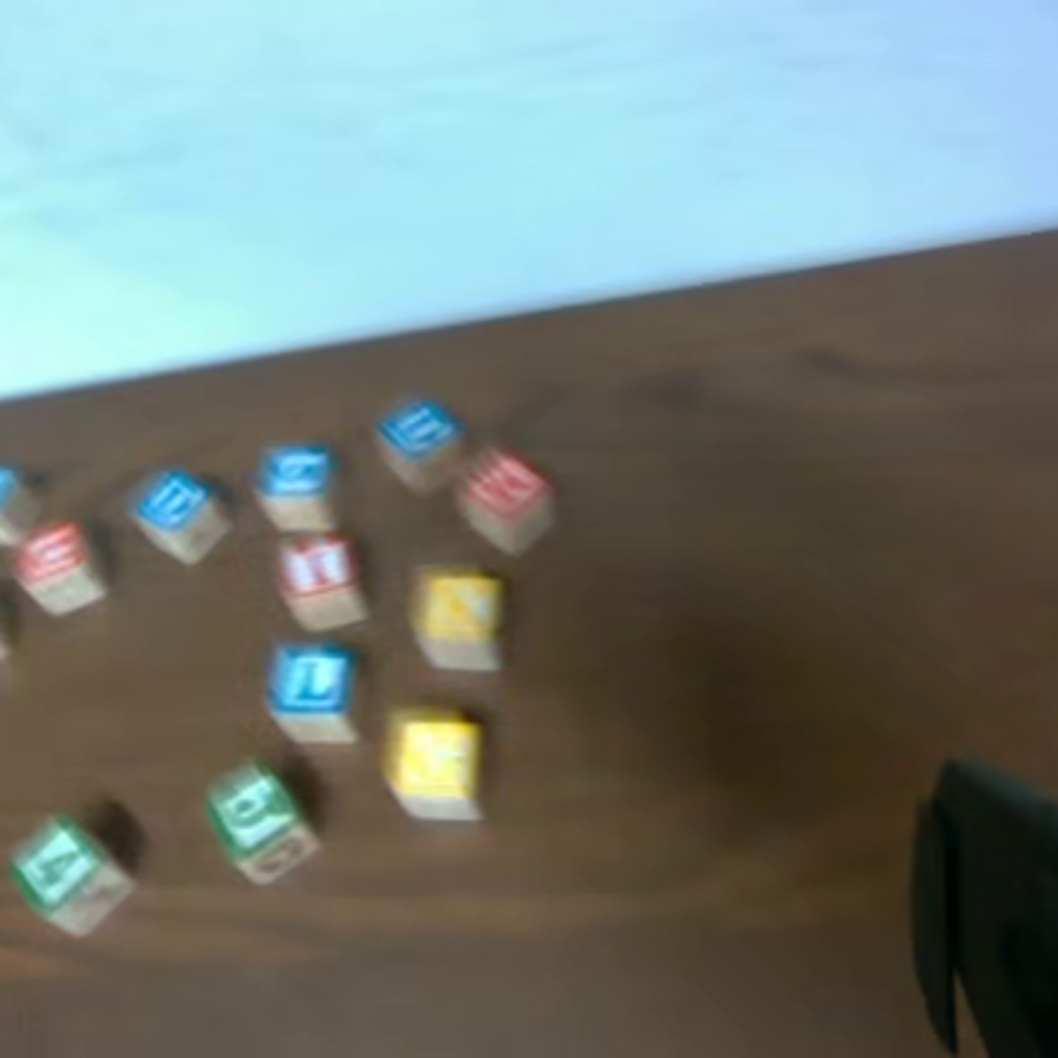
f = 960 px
The move from the yellow-faced cube at [436, 736] to the blue-edged cube at [180, 518] in camera left/right, up/down and forward/back is 0.13 m to the left, 0.09 m up and 0.10 m forward.
Taking the blue-edged cube at [180, 518] as reference, the yellow block at [462, 592] appears on the right side in the photo.
